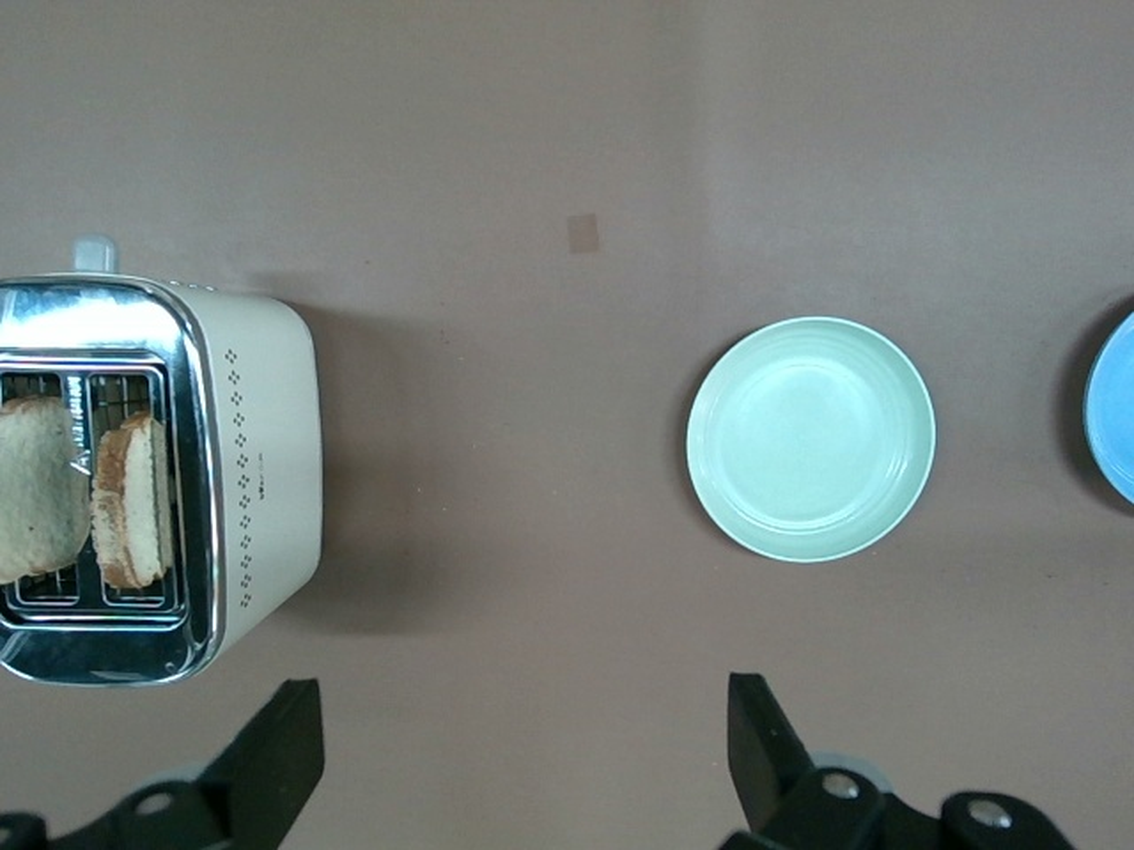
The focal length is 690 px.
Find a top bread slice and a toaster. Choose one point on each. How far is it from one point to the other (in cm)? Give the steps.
Top bread slice: at (45, 491), depth: about 40.3 cm
Toaster: at (218, 363), depth: about 41.0 cm
Offset in the image plane: about 12.6 cm
Depth offset = 41.0 - 40.3 = 0.7 cm
Total distance = sqrt(offset in the image plane^2 + depth offset^2) = sqrt(12.6^2 + 0.7^2) = 12.6 cm
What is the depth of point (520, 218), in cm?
55.1
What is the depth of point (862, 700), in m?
0.597
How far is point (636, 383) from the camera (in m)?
0.567
